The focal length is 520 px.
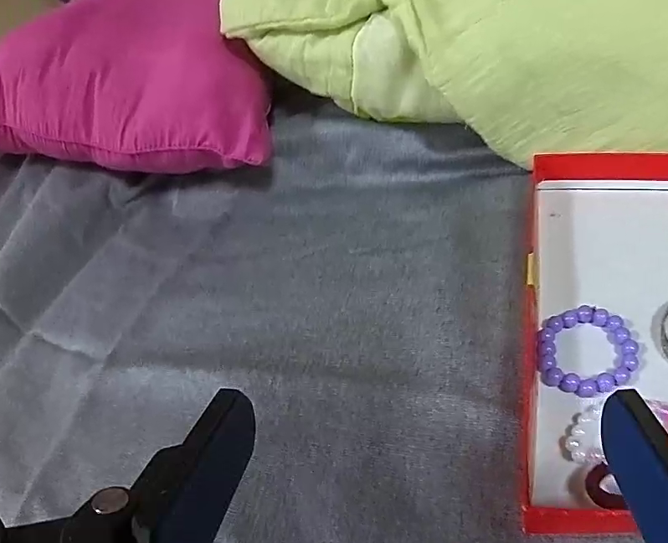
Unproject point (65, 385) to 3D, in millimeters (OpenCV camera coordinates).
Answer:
(-195, 80, 327)

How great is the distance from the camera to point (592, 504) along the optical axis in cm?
17.5

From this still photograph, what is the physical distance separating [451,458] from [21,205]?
0.49m

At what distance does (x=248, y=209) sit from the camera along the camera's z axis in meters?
0.46

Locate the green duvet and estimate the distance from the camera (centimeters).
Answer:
(593, 53), 29.9 centimeters

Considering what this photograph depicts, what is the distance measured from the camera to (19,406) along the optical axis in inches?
12.62

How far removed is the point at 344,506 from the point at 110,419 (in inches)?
6.40

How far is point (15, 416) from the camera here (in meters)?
0.31

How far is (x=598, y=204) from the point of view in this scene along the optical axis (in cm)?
32.2

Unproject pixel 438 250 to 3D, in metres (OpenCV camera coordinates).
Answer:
(0.069, -0.014, 0.335)

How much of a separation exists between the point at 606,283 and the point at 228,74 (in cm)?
34.9

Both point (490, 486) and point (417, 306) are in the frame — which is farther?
point (417, 306)

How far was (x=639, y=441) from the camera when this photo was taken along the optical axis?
0.274 feet

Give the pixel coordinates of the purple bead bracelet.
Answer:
[588,350]

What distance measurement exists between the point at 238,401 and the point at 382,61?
1.070 ft

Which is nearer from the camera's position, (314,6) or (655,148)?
(655,148)

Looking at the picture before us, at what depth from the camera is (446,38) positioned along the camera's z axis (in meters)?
0.33

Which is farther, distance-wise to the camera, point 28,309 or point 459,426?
point 28,309

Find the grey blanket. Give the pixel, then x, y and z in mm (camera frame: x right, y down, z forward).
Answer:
(258, 371), at (-44, 57, 288)

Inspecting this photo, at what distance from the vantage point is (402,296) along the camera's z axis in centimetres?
30.9
